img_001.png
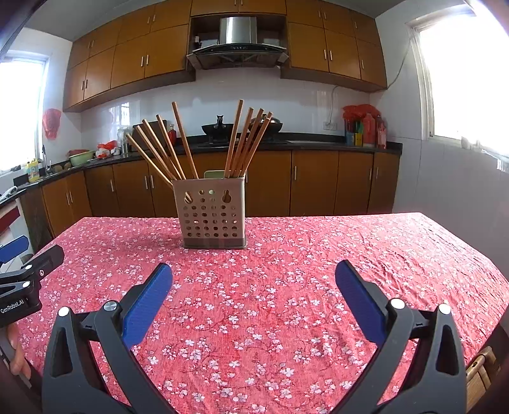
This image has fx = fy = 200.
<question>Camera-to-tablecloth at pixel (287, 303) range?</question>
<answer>Around 25 cm</answer>
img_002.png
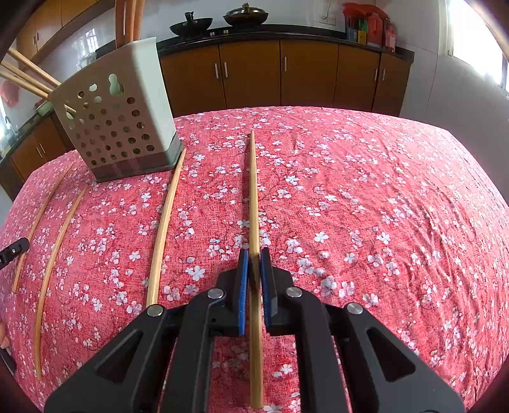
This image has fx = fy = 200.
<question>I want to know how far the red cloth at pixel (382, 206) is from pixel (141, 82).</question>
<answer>Around 24 cm</answer>
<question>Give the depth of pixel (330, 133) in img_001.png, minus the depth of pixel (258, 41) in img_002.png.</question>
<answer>107 cm</answer>
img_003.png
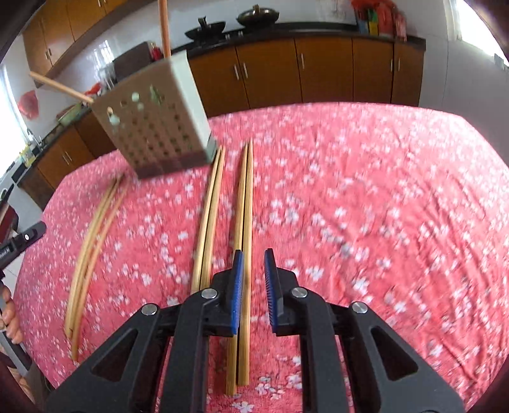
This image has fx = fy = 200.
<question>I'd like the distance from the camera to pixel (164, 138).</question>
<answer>Around 21 cm</answer>
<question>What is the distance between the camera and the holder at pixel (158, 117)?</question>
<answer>Around 19 cm</answer>
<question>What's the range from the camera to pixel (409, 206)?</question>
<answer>Around 15 cm</answer>
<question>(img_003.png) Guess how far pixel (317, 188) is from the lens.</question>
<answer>Around 19 cm</answer>
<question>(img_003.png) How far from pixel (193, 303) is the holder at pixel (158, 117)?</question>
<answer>Around 20 cm</answer>
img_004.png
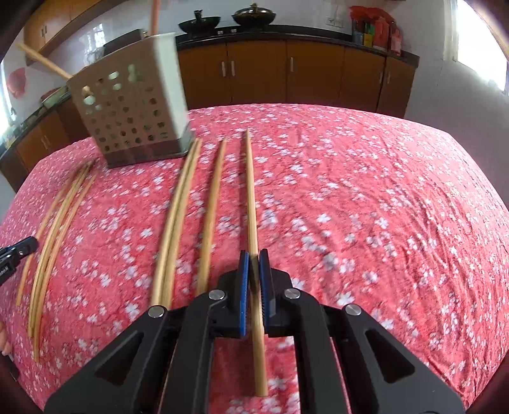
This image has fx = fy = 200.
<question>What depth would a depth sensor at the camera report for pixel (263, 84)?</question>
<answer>Around 113 cm</answer>
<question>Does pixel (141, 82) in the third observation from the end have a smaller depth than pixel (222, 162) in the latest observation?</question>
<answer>Yep</answer>
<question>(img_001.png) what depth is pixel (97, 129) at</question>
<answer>Around 169 cm</answer>
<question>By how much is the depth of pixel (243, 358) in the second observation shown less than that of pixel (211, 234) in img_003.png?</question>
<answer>8 cm</answer>
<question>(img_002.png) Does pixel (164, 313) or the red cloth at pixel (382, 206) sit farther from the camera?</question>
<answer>The red cloth at pixel (382, 206)</answer>
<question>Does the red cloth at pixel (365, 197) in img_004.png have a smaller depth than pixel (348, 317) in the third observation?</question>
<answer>Nope</answer>
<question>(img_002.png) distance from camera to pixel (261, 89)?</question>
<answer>Around 114 cm</answer>
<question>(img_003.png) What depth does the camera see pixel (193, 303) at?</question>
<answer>Around 7 cm</answer>
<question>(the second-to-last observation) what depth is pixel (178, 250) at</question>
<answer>Around 17 cm</answer>
